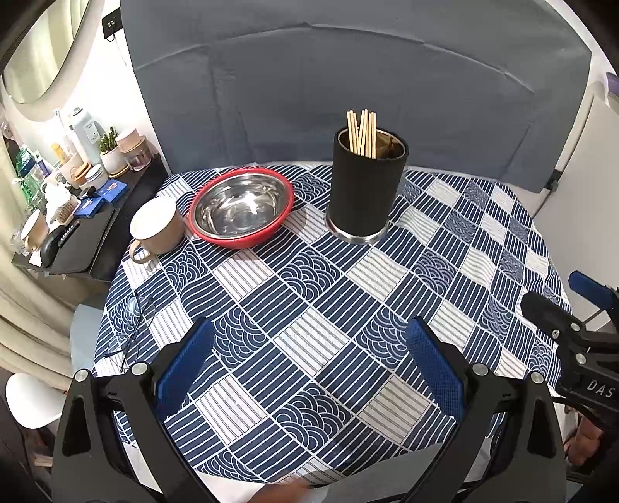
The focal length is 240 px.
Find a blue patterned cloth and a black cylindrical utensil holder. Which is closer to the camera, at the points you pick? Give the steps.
Blue patterned cloth: at (310, 385), depth: about 26.6 cm
Black cylindrical utensil holder: at (364, 184), depth: about 30.7 cm
Comparison: 26.6 < 30.7
Answer: blue patterned cloth
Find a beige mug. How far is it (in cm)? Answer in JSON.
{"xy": [158, 226], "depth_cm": 33.7}
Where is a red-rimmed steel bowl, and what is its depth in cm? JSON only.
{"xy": [243, 205], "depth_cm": 41.9}
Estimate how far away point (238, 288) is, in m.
0.346
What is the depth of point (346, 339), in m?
0.302
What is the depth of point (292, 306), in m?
0.331
